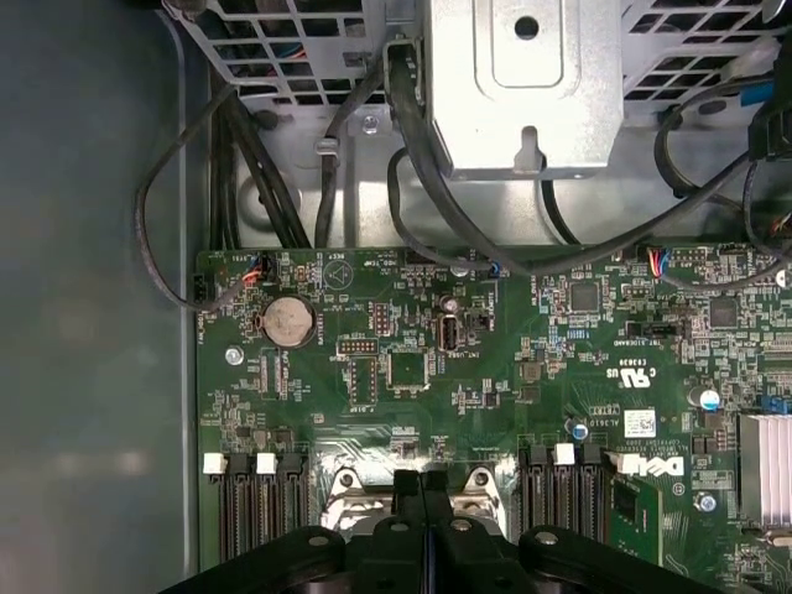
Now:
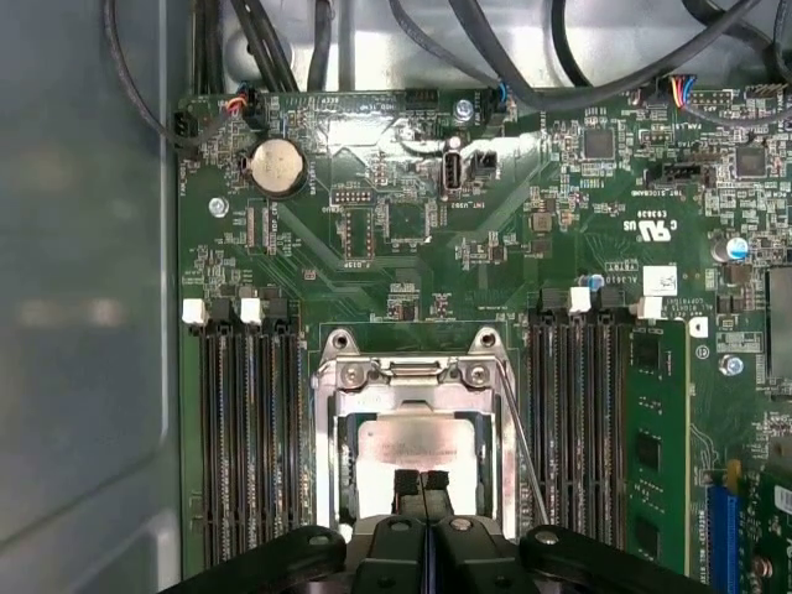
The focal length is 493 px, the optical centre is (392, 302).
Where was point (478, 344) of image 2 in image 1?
[472, 484]
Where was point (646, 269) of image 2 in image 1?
[627, 412]
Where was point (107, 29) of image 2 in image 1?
[136, 230]
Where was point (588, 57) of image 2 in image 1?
[576, 208]
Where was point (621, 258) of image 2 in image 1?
[604, 403]
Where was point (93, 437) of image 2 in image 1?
out of view
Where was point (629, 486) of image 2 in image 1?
out of view
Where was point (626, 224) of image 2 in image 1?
[609, 372]
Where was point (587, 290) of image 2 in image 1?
[571, 446]
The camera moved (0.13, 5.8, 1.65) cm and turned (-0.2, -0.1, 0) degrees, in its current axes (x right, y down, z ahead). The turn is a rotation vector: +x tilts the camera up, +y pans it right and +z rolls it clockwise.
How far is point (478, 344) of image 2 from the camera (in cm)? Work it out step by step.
Same point in image 1: (472, 484)
Lens distortion: small
With the camera's turn undone = (472, 484) rotated by (0.2, 0.1, 0) degrees = (473, 482)
Shift in y = 482 − 344 = 138 px
Pixels from centre = 482 − 302 = 180 px
Depth = (focal length × move down − pixels from centre × move ahead) ÷ shift = (493 × 5.8 − 180 × 1.65) ÷ 138 = (2859.4 − 297) ÷ 138 = 2562.4 ÷ 138 = 18.6 cm
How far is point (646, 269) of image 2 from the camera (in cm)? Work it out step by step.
Same point in image 1: (627, 412)
Lens distortion: small
With the camera's turn undone = (627, 412) rotated by (0.2, 0.1, 0) degrees = (628, 410)
Shift in y = 410 − 269 = 141 px
Pixels from centre = 410 − 302 = 108 px
Depth = (focal length × move down − pixels from centre × move ahead) ÷ shift = (493 × 5.8 − 108 × 1.65) ÷ 141 = (2859.4 − 178.2) ÷ 141 = 2681.2 ÷ 141 = 19.0 cm
